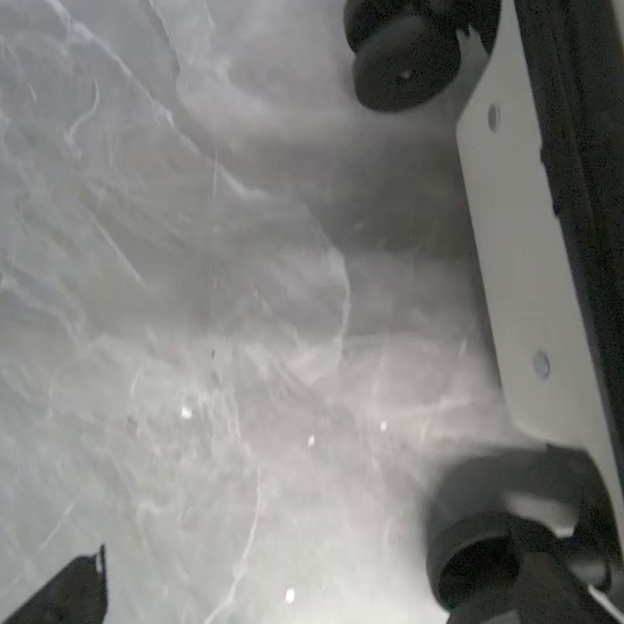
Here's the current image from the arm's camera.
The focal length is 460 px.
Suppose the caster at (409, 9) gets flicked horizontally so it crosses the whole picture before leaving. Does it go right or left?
left
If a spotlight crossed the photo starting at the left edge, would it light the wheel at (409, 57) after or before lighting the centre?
after
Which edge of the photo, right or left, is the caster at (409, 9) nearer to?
right
